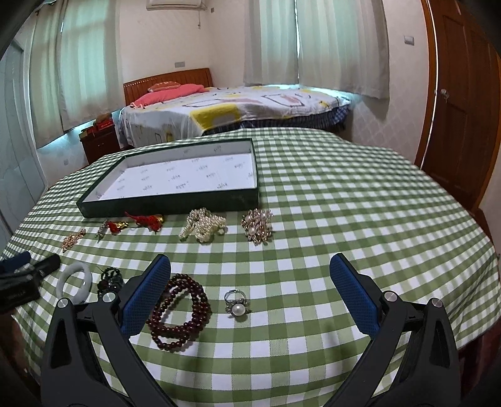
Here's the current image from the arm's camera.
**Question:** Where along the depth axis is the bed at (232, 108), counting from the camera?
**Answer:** 72.5 cm.

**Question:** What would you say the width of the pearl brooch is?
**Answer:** 3.6 cm.

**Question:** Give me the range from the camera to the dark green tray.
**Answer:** 25.1 cm.

